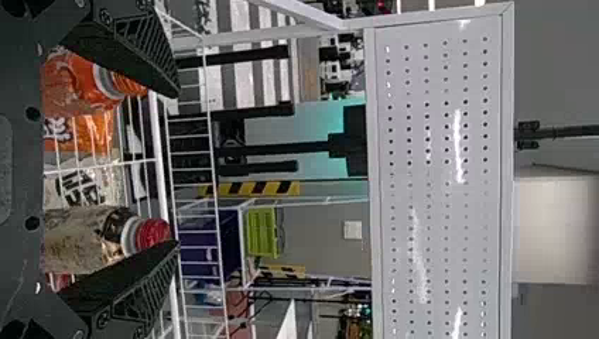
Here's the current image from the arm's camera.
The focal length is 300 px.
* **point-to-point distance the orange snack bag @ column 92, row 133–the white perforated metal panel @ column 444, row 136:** 508 mm
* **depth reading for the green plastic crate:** 1825 mm
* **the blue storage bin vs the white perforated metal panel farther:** the blue storage bin
